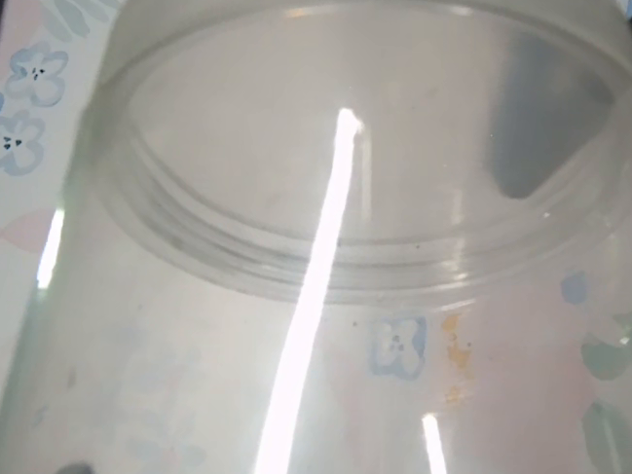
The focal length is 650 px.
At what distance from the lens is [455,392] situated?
62 millimetres

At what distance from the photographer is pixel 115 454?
64mm

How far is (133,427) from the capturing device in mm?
64

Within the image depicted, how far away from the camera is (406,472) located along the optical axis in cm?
6.0

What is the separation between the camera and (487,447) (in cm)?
6.1

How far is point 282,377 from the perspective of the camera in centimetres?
6.2

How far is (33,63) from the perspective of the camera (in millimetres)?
639

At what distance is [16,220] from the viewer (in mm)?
617
